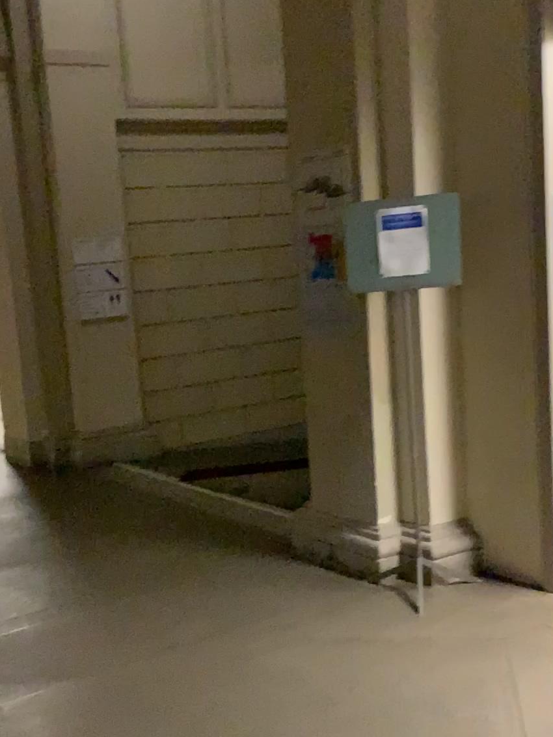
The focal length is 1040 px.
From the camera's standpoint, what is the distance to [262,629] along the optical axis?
14.7ft

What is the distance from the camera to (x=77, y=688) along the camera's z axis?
3.94 meters

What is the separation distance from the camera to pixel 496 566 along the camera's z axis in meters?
4.98

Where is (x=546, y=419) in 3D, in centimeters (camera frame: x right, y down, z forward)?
(119, 23, 466)

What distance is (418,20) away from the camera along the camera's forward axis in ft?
15.8

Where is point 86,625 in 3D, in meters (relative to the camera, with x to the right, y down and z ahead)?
(-0.86, 1.17, 4.63)

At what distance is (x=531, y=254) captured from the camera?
181 inches

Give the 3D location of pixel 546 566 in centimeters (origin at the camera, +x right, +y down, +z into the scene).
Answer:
(122, 90, 474)

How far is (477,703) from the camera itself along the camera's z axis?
3620 millimetres

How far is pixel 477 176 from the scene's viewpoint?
4829 millimetres

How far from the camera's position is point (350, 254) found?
4.93m

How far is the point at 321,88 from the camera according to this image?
505 centimetres
